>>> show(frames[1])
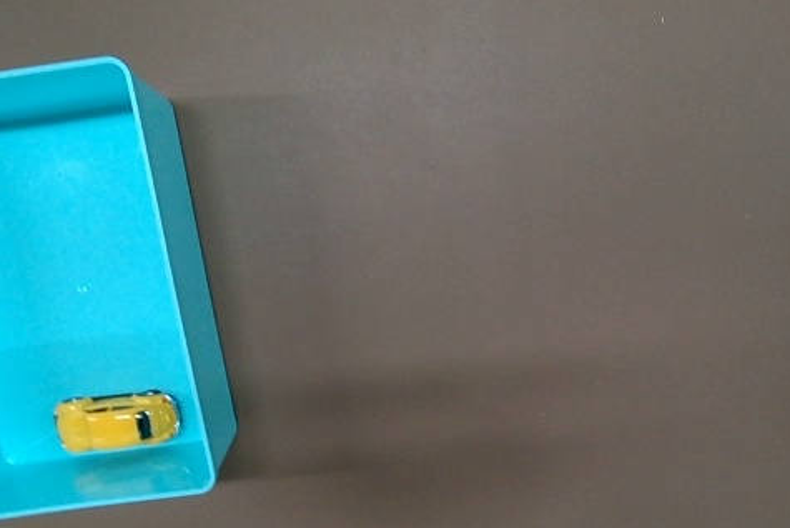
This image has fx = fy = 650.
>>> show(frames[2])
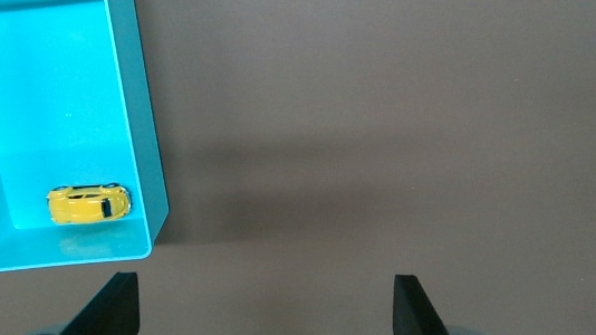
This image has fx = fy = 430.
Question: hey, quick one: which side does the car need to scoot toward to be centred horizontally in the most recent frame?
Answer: right

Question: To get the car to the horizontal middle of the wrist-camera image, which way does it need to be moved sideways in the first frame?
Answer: right

